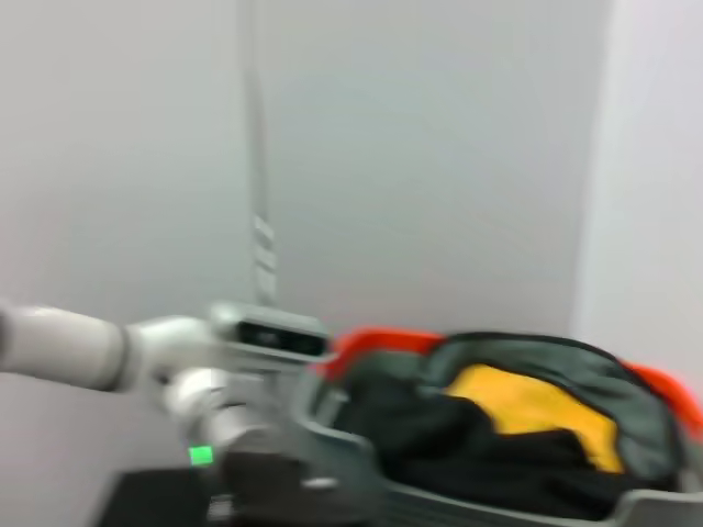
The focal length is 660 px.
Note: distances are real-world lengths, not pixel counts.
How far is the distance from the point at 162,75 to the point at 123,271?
0.233 m

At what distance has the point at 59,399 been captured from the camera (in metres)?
0.840

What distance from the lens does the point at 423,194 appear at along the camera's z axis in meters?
0.789

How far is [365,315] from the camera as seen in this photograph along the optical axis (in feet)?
2.716

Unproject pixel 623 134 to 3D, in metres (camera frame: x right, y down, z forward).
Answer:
(0.296, -0.147, 0.751)

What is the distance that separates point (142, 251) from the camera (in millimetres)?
783

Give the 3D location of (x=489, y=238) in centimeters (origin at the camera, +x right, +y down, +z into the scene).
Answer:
(16.0, -3.3, 81.5)

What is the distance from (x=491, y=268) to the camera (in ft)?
2.711

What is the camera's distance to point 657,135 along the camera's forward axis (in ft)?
2.298

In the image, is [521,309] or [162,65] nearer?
[162,65]

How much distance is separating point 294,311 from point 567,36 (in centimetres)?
44.7

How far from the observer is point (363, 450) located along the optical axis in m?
0.561

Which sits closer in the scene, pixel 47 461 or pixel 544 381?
pixel 544 381

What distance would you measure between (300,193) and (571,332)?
392 millimetres

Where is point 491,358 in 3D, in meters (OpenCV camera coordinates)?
(0.152, 0.106, 0.763)

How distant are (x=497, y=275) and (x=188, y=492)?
0.456 metres

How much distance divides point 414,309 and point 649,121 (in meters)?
0.338

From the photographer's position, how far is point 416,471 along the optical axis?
56.0 cm

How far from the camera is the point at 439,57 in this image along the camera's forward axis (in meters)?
0.743
